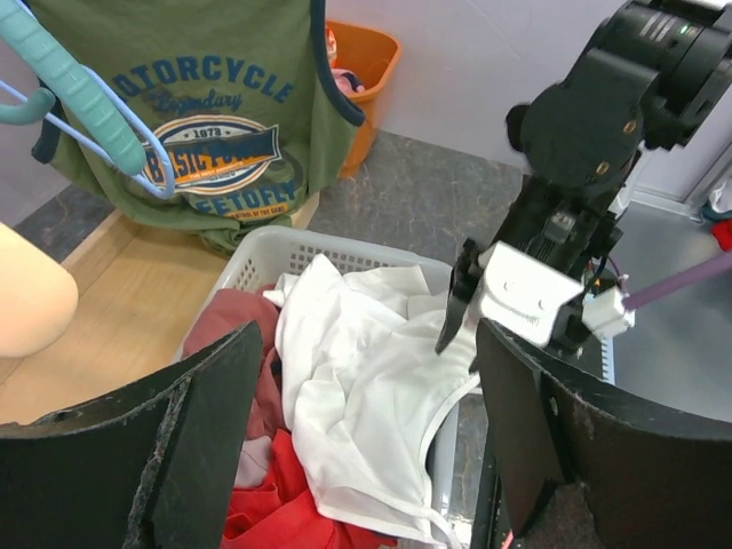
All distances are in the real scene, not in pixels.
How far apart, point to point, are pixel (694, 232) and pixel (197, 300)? roughly 33.6 inches
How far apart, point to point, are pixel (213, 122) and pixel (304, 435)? roughly 15.5 inches
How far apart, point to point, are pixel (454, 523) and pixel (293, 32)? roughly 21.5 inches
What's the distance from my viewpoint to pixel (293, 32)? roughly 19.2 inches
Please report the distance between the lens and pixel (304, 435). roughly 14.2 inches
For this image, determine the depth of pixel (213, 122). roughly 21.6 inches
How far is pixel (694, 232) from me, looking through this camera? roughly 31.9 inches
